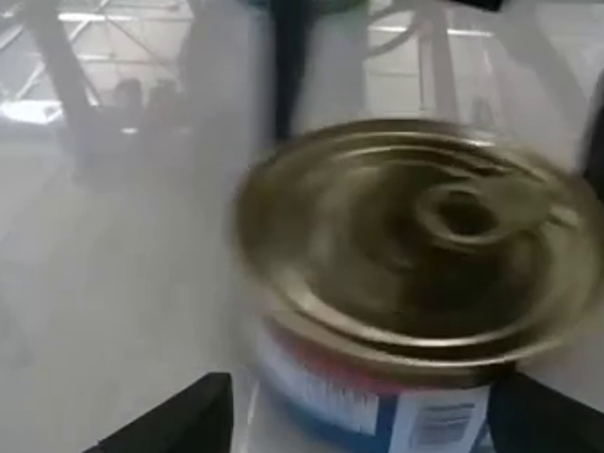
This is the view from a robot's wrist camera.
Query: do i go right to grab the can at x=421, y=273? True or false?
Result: True.
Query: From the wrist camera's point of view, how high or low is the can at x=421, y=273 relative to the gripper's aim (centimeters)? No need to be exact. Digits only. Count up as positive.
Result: 2
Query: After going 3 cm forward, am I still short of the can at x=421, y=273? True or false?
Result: False.
